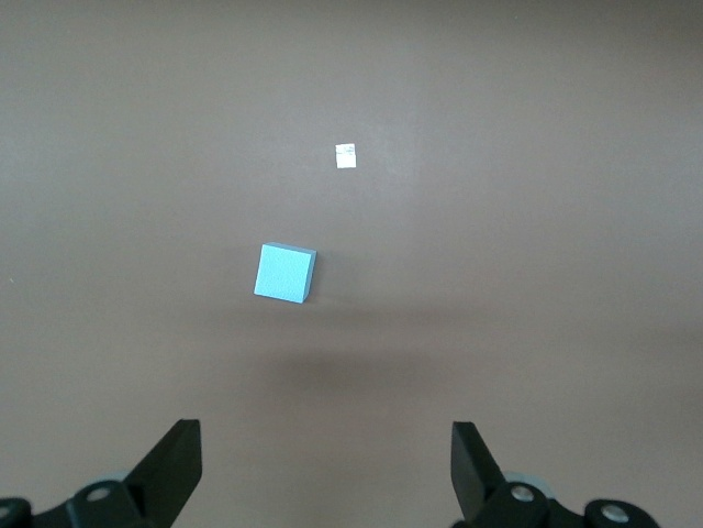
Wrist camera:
the on-screen vertical direction for getting the blue block at pixel (283, 274) to the small pale scrap at pixel (346, 157) is up
The blue block at pixel (283, 274) is, relative to the gripper in this image, on the left.
